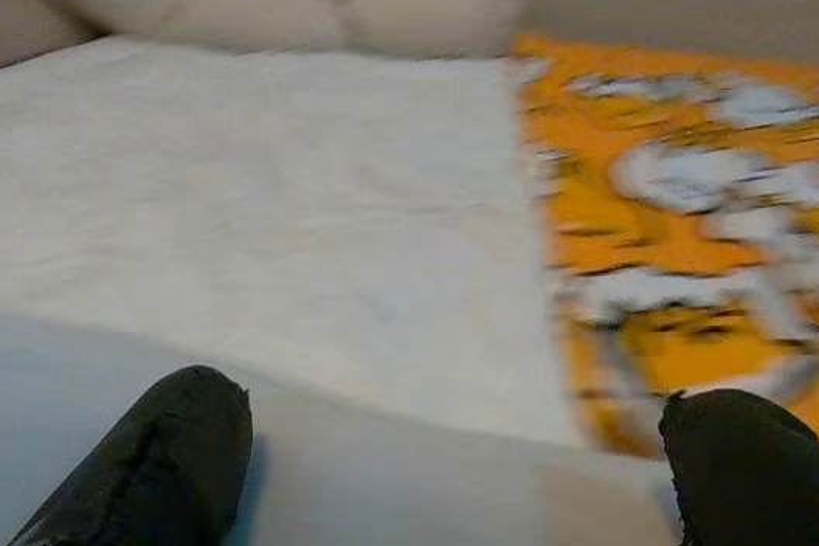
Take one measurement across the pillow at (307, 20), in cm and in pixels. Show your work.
Actual size ≈ 67.0 cm
Opposite edges: (92, 20), (514, 20)
Size in pixels = 514 - 92 = 422 px
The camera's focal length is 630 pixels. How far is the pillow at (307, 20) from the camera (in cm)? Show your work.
Depth = focal length · actual size / size in pixels = 630 · 67.0 / 422 = 100.0 cm
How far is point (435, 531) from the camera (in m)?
0.103
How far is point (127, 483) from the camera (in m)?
0.065
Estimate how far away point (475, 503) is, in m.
0.105
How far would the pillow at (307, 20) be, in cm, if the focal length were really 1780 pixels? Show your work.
Depth = focal length · actual size / size in pixels = 1780 · 67.0 / 422 = 282.6 cm
